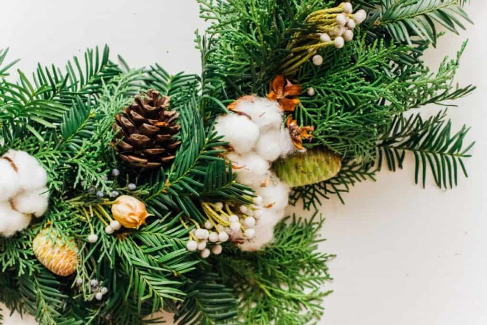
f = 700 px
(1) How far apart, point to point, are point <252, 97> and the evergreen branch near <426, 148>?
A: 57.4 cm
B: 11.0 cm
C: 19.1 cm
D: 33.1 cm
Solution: C
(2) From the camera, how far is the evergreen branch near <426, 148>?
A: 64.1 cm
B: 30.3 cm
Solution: A
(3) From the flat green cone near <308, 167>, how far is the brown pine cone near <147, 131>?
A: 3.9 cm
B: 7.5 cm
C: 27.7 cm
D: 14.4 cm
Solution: D
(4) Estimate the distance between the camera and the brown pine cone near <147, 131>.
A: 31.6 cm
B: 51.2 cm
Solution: B
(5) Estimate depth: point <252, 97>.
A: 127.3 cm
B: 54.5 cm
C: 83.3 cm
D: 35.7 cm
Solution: B
